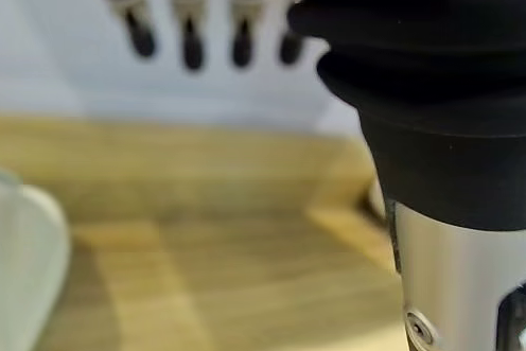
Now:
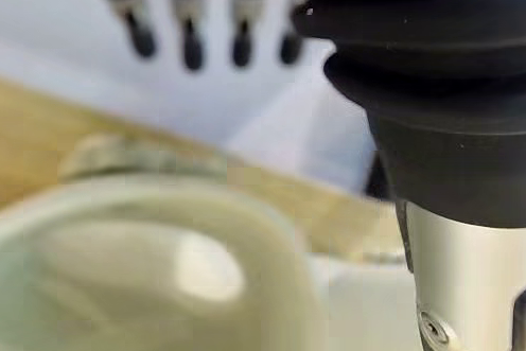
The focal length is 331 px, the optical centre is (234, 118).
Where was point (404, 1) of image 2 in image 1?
on the gripper
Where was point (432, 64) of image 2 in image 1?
on the gripper
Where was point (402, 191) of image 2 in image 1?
on the gripper
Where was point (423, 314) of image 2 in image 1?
on the gripper
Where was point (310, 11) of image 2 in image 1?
on the gripper
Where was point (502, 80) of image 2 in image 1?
on the gripper
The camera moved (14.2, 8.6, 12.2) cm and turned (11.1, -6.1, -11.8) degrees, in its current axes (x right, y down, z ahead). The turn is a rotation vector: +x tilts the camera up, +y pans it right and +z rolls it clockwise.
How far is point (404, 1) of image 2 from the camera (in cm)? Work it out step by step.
Match in image 1: it moves with the camera, so can't triangulate
Depth by eye ≈ 5.9 cm
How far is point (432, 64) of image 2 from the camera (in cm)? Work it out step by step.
Match in image 1: it moves with the camera, so can't triangulate
Depth by eye ≈ 6.7 cm
